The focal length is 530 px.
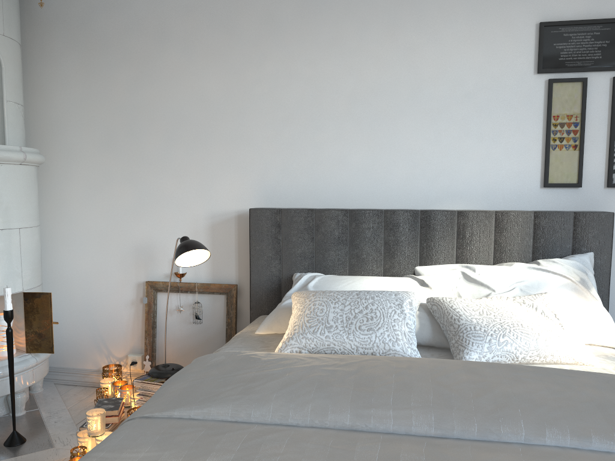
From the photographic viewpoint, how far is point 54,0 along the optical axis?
294 cm

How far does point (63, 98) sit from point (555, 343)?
2761 mm

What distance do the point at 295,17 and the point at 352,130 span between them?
645 mm

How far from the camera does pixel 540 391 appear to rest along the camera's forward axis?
1.43 m

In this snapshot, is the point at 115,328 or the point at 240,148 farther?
the point at 115,328

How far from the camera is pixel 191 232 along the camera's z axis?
9.56ft

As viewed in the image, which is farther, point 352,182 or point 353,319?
point 352,182

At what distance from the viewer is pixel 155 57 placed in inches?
113

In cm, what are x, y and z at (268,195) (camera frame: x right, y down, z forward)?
(-21, -23, 281)

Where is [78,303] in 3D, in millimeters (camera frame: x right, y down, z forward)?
(-1326, 367, 3091)

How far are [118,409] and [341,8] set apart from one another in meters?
2.23

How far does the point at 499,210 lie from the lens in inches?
98.2

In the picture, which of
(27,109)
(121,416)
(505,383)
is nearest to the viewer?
(505,383)

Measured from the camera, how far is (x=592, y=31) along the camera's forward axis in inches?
95.7

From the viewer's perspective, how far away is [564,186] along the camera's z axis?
8.23 ft

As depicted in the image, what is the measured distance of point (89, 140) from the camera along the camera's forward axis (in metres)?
2.98

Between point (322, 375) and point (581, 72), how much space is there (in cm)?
193

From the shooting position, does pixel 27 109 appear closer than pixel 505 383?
No

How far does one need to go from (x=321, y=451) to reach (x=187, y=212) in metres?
1.94

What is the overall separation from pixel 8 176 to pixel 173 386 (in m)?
1.58

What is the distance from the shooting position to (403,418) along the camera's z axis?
132 centimetres

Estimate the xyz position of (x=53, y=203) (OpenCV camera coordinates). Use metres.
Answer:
(-1.46, -0.21, 3.06)

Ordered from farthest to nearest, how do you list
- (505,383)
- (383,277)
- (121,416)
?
(121,416)
(383,277)
(505,383)
